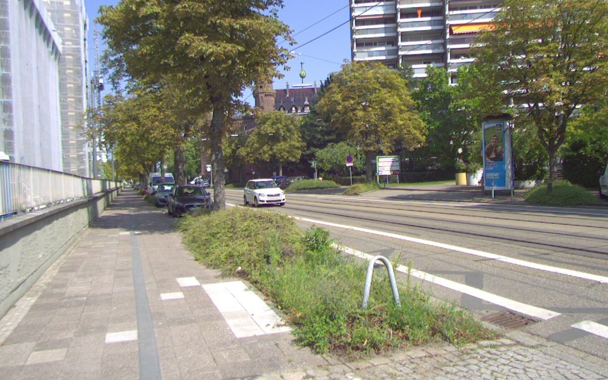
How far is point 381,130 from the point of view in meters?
35.8

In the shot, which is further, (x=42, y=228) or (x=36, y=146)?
(x=36, y=146)

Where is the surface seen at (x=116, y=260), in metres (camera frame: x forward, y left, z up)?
(8.33, 3.38, -1.22)

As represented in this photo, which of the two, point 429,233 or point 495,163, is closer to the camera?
point 429,233

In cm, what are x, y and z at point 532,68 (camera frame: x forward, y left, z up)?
(2103, -1057, 540)

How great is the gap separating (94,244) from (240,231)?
12.8 feet

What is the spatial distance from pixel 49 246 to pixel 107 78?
19.6 metres

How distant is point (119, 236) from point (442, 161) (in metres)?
45.6

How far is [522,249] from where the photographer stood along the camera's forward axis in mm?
8334

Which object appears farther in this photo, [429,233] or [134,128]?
[134,128]

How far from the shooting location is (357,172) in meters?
57.0

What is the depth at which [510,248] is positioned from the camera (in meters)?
8.43

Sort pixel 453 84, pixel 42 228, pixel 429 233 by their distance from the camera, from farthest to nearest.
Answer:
1. pixel 453 84
2. pixel 429 233
3. pixel 42 228

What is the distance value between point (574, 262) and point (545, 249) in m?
1.12

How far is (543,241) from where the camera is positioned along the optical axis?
8.86 meters

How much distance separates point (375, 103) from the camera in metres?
36.0

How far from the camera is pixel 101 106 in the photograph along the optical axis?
76.8ft

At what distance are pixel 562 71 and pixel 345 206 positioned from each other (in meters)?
11.0

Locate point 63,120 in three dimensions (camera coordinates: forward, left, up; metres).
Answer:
(65.41, 34.33, 9.59)

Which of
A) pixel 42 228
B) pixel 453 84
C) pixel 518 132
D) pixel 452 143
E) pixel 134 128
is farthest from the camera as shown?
pixel 452 143

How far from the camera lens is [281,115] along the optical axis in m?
61.0

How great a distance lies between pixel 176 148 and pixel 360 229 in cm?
1677

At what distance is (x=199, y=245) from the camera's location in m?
9.36
